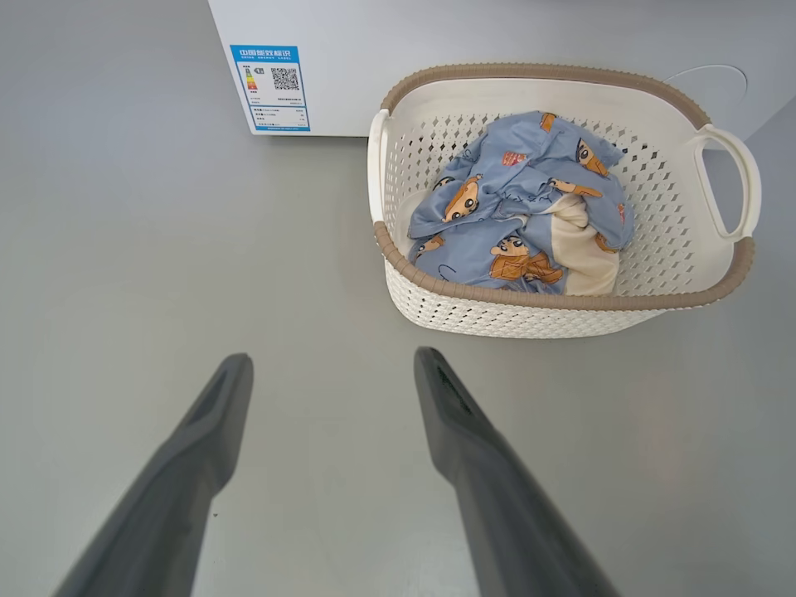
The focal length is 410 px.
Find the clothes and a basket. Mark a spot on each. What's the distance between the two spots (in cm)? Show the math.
Clothes: at (521, 208), depth ≈ 34.0 cm
Basket: at (563, 303), depth ≈ 26.2 cm
Offset across the image ≈ 7.7 cm
Depth offset = 34.0 − 26.2 = 7.8 cm
Straight-line distance = √(offset across the image² + depth offset²) = √(7.7² + 7.8²) = 11.0 cm
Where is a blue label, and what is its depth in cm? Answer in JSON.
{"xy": [270, 88], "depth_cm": 40.1}
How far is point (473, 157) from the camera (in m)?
0.388
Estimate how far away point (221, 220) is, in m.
0.442
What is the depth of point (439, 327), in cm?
35.3
